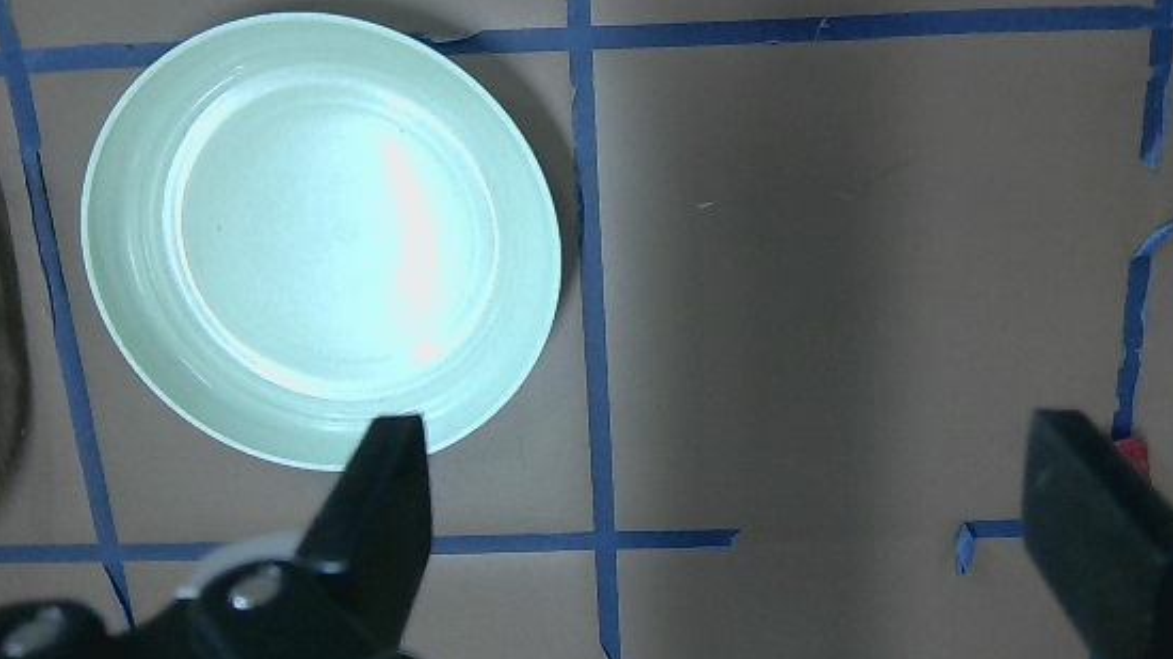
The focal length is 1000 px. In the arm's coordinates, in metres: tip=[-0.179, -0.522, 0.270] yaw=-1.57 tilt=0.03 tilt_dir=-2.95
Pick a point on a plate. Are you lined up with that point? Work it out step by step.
Plate: pixel (320, 237)
Going straight down, the gripper lands at: (690, 141)
Error right in the picture ~ -0.159 m
Error up in the picture ~ -0.039 m
Picture right, in the arm's axes = (cos(yaw), sin(yaw)) = (cos(-1.57), sin(-1.57)) = (0.001, -1.000)
Picture up, in the arm's axes = (-sin(yaw), cos(yaw)) = (1.000, 0.001)
Move = error right * picture right + error up * picture up = -0.159 * (0.001, -1.000) + (-0.039) * (1.000, 0.001) = (-0.039, 0.159) m
New position = tip + move = (-0.179, -0.522) + (-0.039, 0.159) = (-0.218, -0.363) m
Distance to move = sqrt((-0.039)**2 + 0.159**2) = 0.164 m
Lined up (within 0.02 m)? 0.164 >= 0.02, so no
